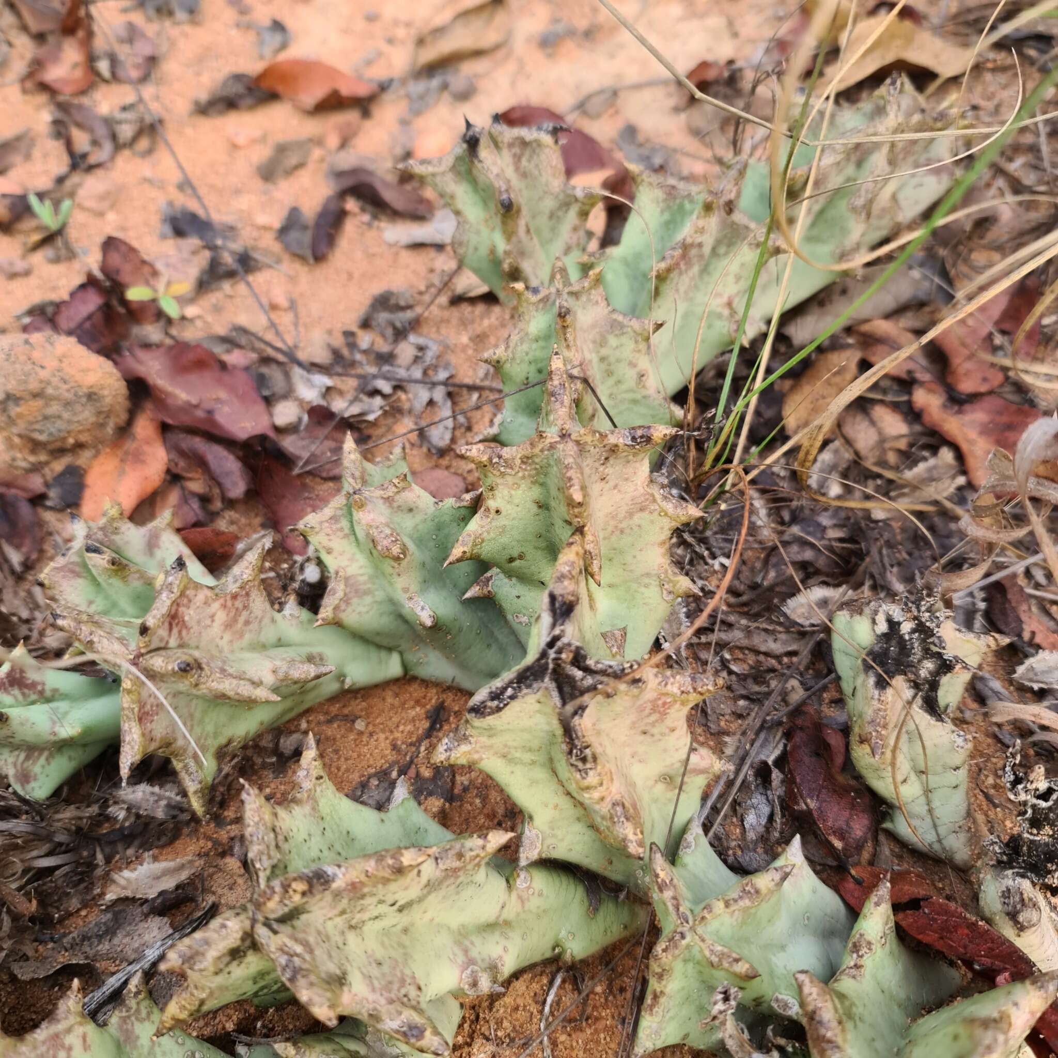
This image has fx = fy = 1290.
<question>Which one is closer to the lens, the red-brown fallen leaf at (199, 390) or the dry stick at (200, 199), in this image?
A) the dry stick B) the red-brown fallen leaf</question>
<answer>B)</answer>
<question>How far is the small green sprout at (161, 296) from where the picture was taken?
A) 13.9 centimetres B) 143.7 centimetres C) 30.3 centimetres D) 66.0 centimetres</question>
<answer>C)</answer>
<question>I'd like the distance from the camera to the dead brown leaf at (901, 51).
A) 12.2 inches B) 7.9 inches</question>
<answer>A)</answer>
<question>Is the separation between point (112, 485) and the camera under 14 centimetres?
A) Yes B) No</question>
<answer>B)</answer>
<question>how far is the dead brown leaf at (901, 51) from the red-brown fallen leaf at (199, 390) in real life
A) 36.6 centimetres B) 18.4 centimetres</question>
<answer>B)</answer>
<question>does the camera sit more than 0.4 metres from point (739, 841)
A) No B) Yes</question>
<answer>A)</answer>
